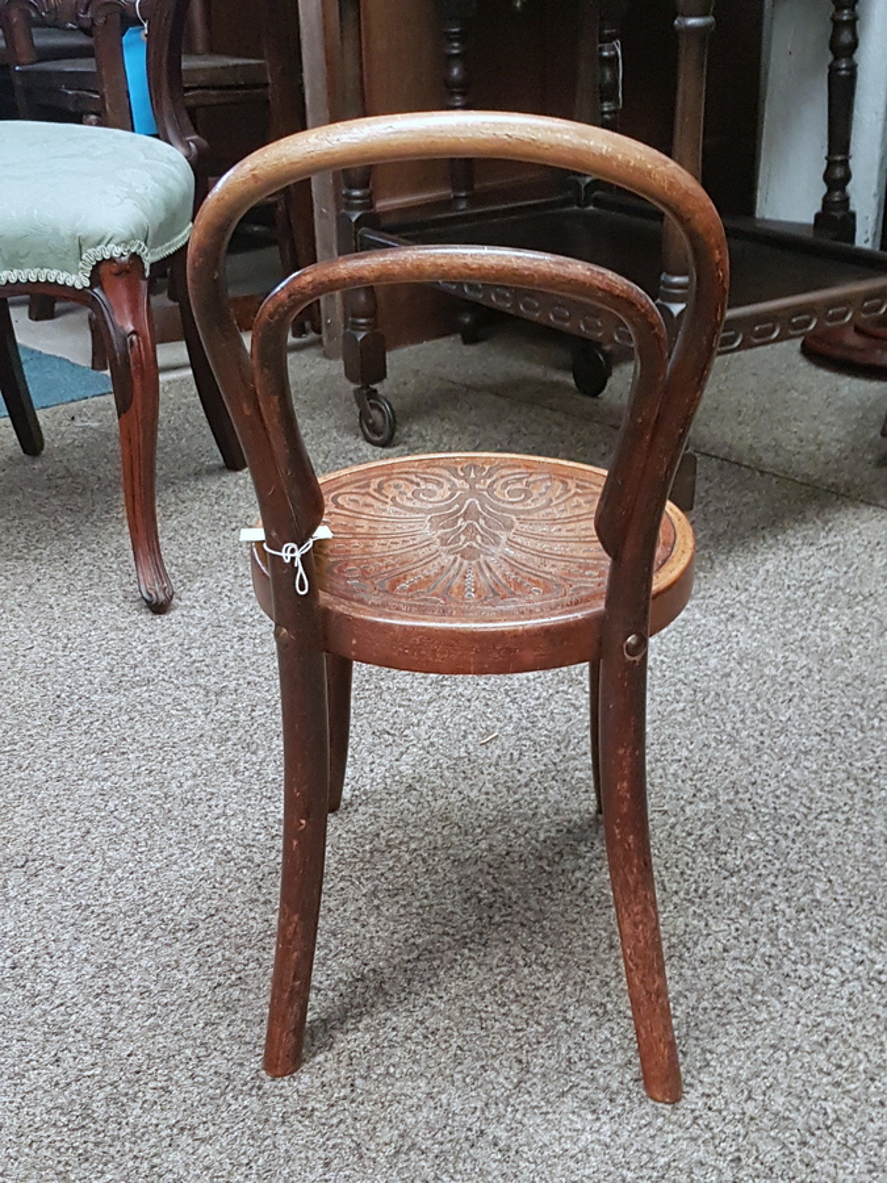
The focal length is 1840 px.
From the chair seat at (473, 563) to the string tie on chair at (292, 552) it is 14.2 centimetres.
Checking the chair seat at (473, 563) against the curved chair backrest at (485, 266), the one with less depth is the curved chair backrest.
The width across the curved chair backrest at (485, 266) works out to 29.6 centimetres.
At its longest, the chair seat at (473, 563) measures roughly 28.7 centimetres.
